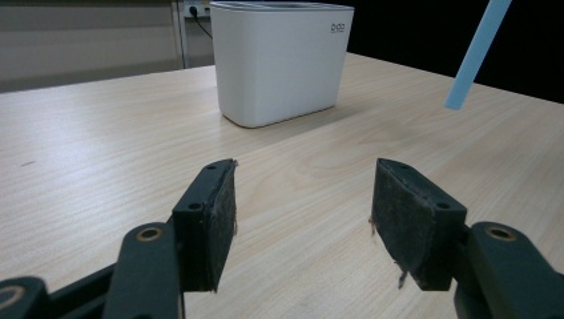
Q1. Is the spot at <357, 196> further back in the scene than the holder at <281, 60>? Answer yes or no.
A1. no

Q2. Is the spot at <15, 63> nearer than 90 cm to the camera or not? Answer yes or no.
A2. no

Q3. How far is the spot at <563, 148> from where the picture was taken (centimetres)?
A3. Estimated at 30.1 cm.

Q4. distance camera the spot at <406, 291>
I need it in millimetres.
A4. The camera is 148 mm from the spot at <406, 291>.

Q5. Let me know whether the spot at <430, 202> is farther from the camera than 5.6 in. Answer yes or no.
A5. no

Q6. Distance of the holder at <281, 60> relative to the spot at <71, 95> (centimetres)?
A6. Straight line: 27.3 cm.

